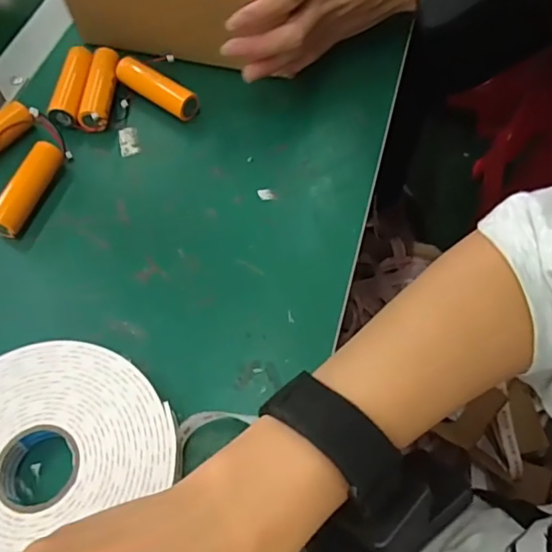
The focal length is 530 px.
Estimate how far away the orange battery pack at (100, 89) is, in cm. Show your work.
Edge pixels: (107, 47), (90, 132)
Actual size ≈ 6.8 cm
Size in the image = √((107 − 90)² + (132 − 47)²) = 87 px
Distance = focal length × actual size / size in the image = 530 × 6.8 / 87 = 41.4 cm
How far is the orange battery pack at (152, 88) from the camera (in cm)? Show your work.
Edge pixels: (117, 63), (197, 113)
Actual size ≈ 7.4 cm
Size in the image = √((197 − 117)² + (113 − 63)²) = 94 px
Distance = focal length × actual size / size in the image = 530 × 7.4 / 94 = 41.7 cm
